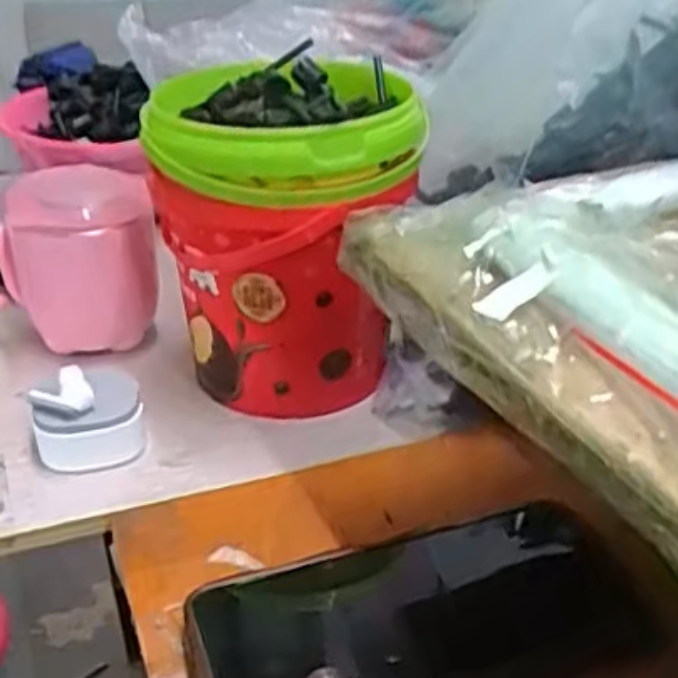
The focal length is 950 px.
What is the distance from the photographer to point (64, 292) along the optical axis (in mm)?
570

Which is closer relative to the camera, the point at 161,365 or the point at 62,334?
the point at 161,365

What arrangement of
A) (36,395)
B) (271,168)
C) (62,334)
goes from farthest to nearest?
(62,334) > (36,395) > (271,168)

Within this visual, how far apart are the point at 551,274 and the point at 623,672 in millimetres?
151

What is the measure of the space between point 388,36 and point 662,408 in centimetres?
51.6

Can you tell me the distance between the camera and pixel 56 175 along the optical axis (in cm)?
51.9

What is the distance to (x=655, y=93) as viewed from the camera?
451mm

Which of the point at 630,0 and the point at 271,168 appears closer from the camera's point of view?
the point at 271,168

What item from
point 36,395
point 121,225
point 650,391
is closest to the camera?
point 650,391

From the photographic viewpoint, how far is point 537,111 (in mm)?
557

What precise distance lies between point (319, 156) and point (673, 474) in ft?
0.76

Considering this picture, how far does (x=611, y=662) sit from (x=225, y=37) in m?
0.41

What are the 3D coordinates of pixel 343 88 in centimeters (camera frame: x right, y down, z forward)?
(0.2, -12.8, 49.0)

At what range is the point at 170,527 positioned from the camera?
436mm

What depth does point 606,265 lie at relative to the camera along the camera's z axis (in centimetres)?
28.6

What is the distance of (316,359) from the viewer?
473 mm

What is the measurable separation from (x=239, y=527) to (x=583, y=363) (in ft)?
0.76

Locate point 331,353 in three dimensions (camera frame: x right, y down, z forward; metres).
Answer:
(-0.004, 0.007, 0.475)

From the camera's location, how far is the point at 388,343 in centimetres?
49.1

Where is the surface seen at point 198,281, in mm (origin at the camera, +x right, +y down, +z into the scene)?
(-69, -29, 466)

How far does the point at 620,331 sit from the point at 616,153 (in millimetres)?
183

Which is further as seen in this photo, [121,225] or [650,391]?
[121,225]

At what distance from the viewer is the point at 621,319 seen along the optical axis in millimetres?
264
